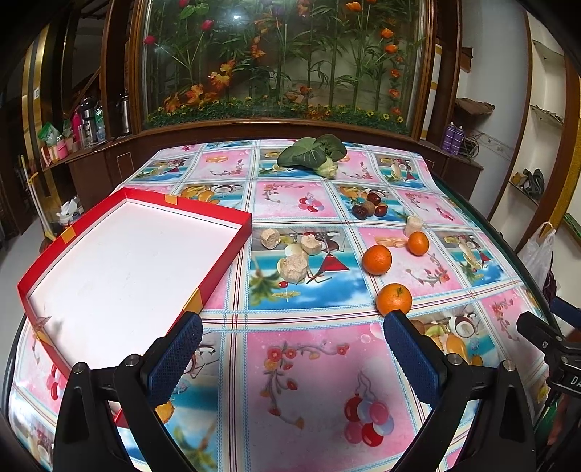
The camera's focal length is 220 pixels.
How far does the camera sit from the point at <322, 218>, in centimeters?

Approx. 34.4 centimeters.

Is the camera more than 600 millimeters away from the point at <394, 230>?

No.

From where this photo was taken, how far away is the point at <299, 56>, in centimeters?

Approx. 98.8 centimeters.

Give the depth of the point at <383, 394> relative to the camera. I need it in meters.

Approx. 0.149 meters.

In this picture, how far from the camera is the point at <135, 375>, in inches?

Approx. 2.1 inches.

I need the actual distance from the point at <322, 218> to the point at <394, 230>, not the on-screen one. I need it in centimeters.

Approx. 11.7 centimeters.

